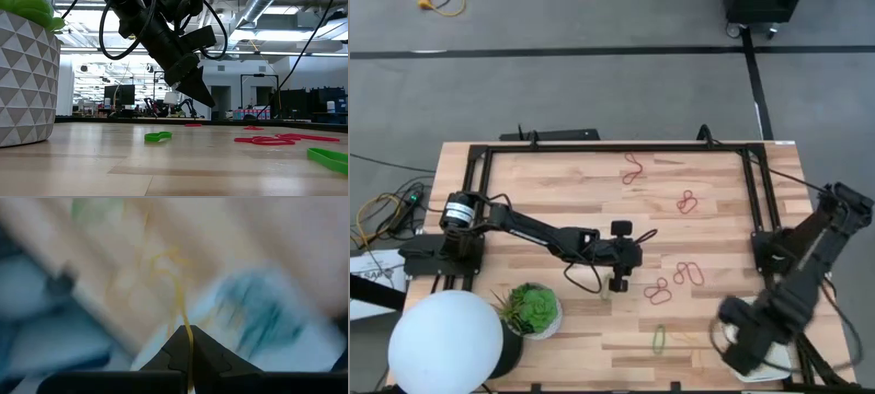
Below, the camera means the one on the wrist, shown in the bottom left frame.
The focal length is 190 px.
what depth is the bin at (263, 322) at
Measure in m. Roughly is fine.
Approx. 0.26m

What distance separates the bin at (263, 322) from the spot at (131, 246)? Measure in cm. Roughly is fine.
Approx. 20cm

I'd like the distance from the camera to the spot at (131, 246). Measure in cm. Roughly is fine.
Approx. 25cm

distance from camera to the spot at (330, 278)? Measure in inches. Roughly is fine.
Approx. 9in

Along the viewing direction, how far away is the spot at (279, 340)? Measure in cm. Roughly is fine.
Approx. 25cm

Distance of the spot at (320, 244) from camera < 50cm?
Yes

